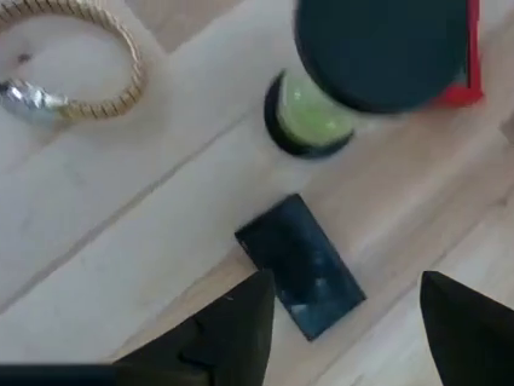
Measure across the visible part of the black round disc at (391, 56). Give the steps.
Actual size ≈ 4.4 cm
Opposite edges: (300, 56), (466, 56)
Apparent size = 466 - 300 = 166 px
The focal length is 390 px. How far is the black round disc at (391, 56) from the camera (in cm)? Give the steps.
Distance = focal length · actual size / apparent size = 390 · 4.4 / 166 = 10.3 cm
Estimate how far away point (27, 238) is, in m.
0.170
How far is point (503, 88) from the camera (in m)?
0.217
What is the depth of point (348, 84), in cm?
9.6
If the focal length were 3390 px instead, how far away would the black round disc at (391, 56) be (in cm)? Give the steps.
Distance = focal length · actual size / apparent size = 3390 · 4.4 / 166 = 89.9 cm
